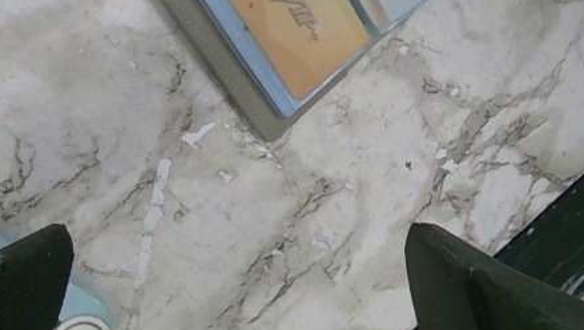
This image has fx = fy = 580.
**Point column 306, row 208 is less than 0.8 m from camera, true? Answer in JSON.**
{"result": true}

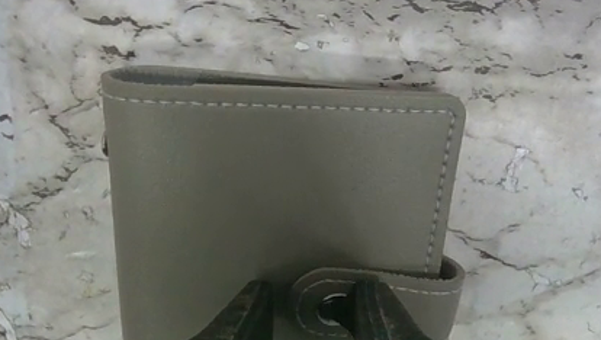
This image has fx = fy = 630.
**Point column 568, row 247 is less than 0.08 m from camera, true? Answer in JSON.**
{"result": false}

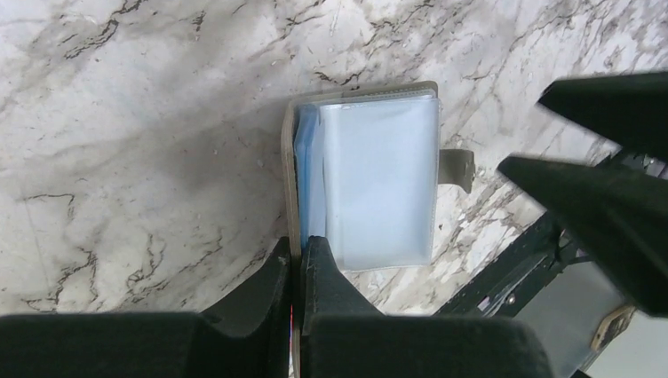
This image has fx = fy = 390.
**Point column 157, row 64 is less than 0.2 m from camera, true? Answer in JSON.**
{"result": true}

